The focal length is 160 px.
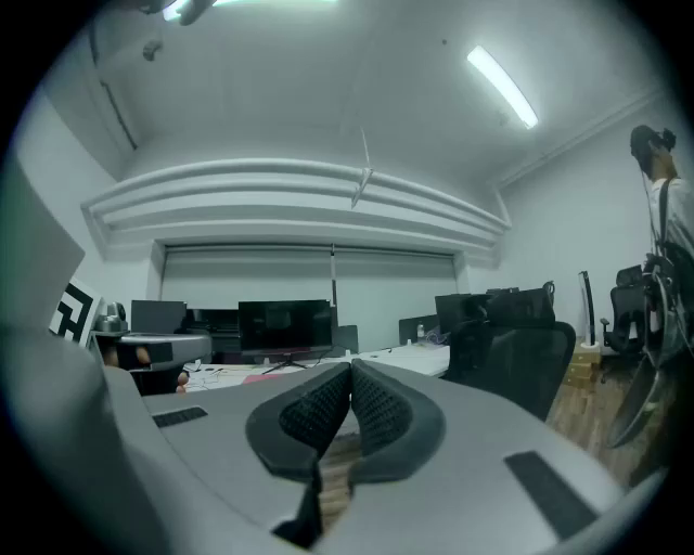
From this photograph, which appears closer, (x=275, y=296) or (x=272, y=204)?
(x=272, y=204)

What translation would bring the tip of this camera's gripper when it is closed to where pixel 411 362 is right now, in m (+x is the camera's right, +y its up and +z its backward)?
(0.430, -0.513, -0.927)

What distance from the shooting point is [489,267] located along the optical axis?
2299 millimetres

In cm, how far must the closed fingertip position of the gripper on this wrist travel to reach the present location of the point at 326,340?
109.8

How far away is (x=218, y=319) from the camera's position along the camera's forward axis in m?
1.321

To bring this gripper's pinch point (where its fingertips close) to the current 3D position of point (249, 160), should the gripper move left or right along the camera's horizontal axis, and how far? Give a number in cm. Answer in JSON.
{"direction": "left", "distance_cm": 65.5}

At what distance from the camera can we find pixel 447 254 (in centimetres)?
226.4

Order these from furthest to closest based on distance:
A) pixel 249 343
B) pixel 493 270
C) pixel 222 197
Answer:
pixel 493 270
pixel 222 197
pixel 249 343

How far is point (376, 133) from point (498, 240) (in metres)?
2.686

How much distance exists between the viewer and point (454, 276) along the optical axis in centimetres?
224.9

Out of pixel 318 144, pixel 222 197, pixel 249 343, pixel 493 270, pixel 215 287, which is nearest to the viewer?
pixel 249 343

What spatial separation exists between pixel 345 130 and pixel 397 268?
1827 mm

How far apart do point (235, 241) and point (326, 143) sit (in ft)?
4.901

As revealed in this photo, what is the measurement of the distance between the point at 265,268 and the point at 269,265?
53 mm

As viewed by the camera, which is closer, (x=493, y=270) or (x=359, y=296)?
(x=359, y=296)

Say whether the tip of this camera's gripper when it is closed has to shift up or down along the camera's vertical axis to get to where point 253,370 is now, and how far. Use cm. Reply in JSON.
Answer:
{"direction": "down", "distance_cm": 55.2}

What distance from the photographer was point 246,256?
146.1 cm

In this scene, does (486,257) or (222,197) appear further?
(486,257)

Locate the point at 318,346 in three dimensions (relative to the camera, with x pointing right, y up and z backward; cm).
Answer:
(-22.3, -46.2, -110.2)

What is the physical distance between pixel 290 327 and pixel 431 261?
1967 millimetres

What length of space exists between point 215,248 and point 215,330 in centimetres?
79.2

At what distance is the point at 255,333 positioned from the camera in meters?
0.988

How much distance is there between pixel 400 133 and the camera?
163.9cm

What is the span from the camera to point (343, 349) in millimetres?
1271

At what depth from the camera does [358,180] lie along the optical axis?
44.28 inches

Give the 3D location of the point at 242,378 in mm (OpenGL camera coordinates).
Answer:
(-635, -581, -788)

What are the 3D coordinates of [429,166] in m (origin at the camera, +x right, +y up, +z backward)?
(1.225, 1.756, -2.098)
